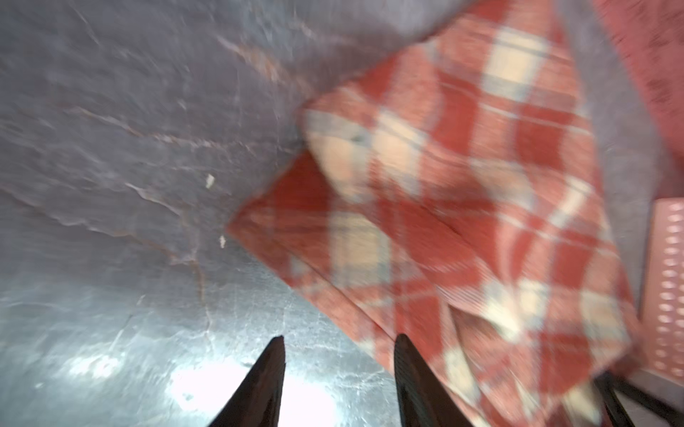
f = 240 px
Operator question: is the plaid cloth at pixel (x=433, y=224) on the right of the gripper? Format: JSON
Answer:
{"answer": true}
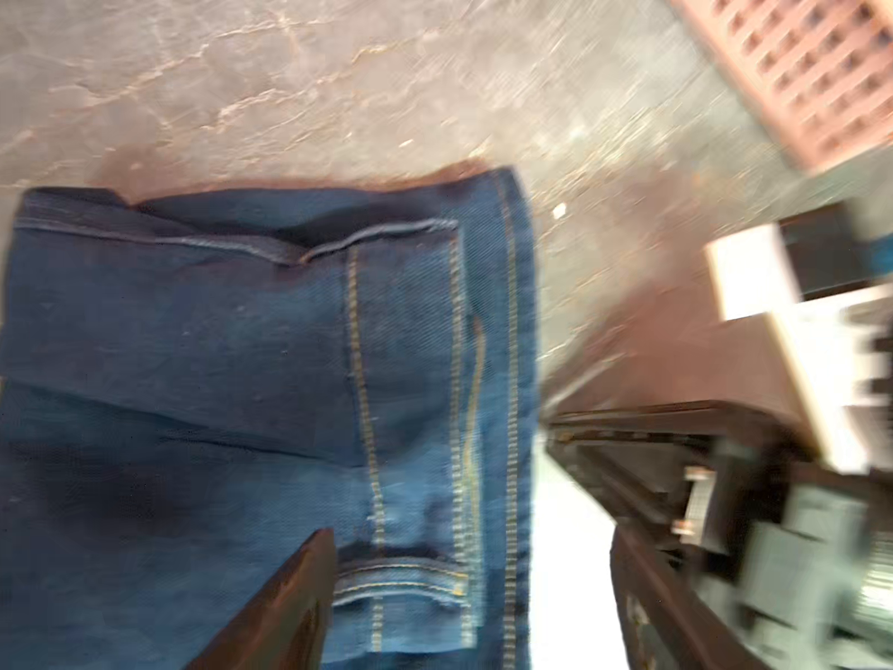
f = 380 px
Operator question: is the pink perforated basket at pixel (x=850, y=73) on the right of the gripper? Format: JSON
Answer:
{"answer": true}
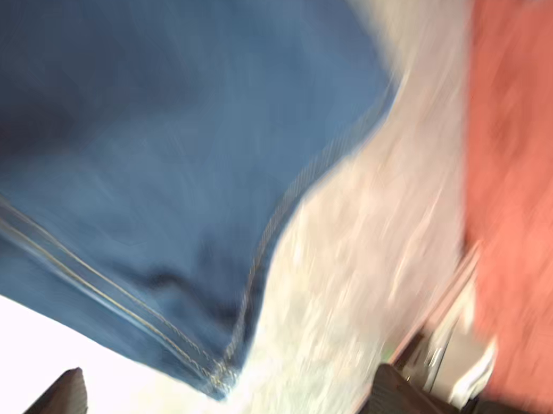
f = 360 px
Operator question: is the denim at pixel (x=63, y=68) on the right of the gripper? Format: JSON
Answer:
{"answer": false}
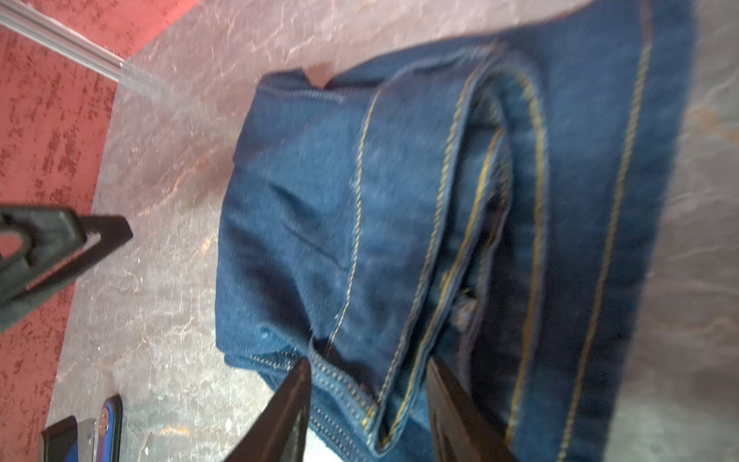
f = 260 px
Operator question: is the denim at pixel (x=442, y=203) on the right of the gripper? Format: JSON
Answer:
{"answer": true}
